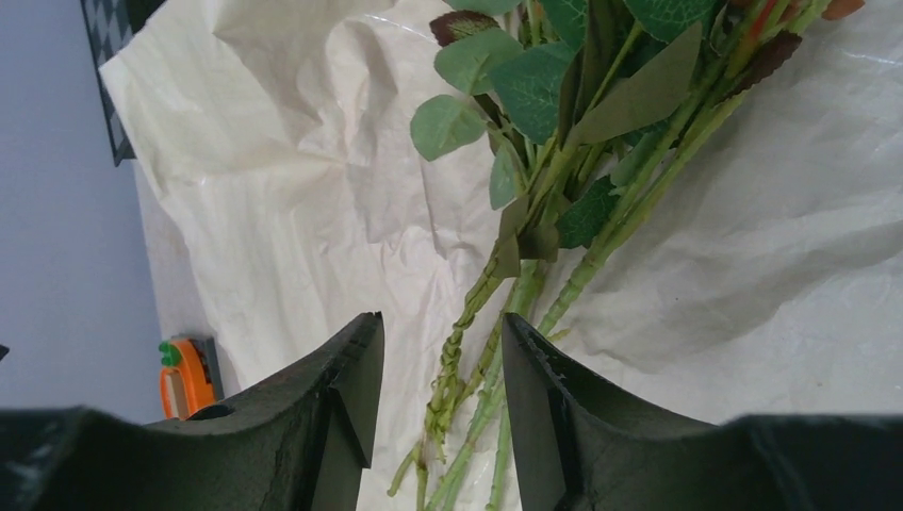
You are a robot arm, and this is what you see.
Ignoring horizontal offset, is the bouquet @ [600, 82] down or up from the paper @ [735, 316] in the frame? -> Up
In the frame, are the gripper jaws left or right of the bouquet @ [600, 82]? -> Left
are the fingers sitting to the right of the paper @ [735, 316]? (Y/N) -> N
